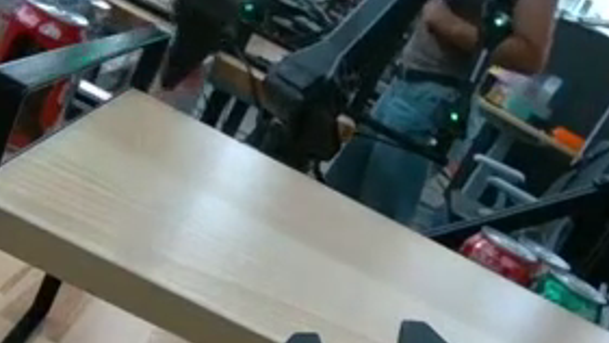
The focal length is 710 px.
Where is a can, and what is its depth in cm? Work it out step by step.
Pixel: (512, 259)
Edges: (472, 239), (534, 270)
Apparent size = √((534 - 472)² + (270 - 239)²) = 69 px
Real size ≈ 6.0 cm
Distance from the camera = focal length × real size / apparent size = 710 × 6.0 / 69 = 61.7 cm
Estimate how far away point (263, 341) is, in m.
0.20
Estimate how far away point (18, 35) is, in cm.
57.7
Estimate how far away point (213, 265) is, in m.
0.23
